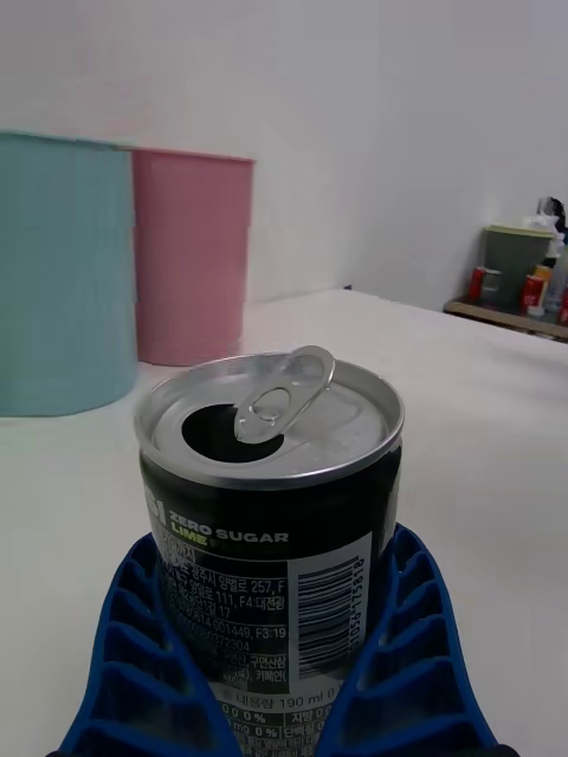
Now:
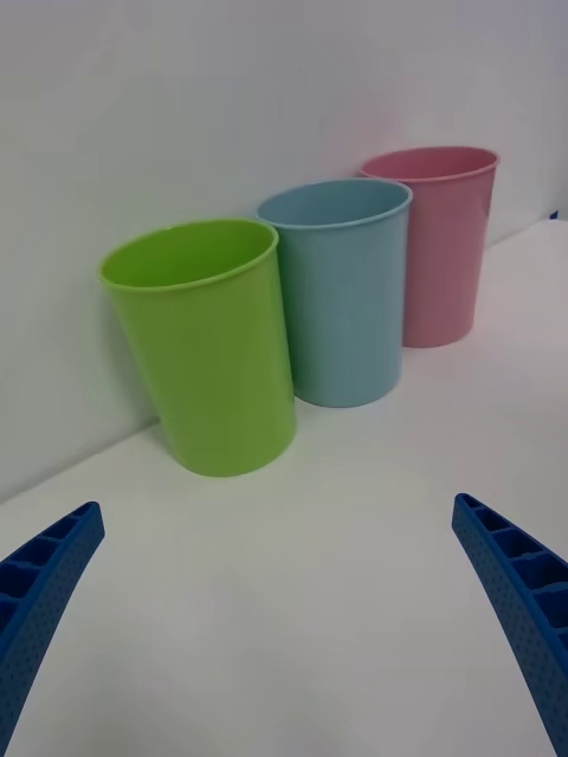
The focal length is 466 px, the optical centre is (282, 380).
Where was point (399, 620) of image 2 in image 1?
out of view
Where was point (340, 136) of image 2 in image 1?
[85, 104]
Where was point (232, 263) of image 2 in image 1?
out of view
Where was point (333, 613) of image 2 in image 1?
out of view
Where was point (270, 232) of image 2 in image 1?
out of view
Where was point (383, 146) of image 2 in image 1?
[146, 140]
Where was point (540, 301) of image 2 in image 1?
[316, 339]
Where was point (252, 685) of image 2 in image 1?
out of view
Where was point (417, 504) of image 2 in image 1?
[76, 530]
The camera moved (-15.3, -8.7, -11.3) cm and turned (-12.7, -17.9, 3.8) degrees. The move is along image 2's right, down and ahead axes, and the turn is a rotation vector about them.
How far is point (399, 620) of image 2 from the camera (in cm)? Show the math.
Match in image 1: out of view, so can't triangulate
Estimated depth ≈ 35.4 cm
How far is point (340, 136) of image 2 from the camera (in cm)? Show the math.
Match in image 1: (85, 104)
Lens distortion: small
With the camera's turn undone = (85, 104) rotated by (12.7, 17.9, -3.8) degrees = (201, -13)
Shift in y = -13 − 136 = -149 px
Pixels from centre = -13 − 380 = -393 px
Depth = (focal length × move down − pixels from centre × move ahead) ÷ shift = (466 × (-8.7) − (-393) × (-11.3)) ÷ (-149) = (-4054.2 − 4440.9) ÷ (-149) = -8495.1 ÷ (-149) = 57.0 cm
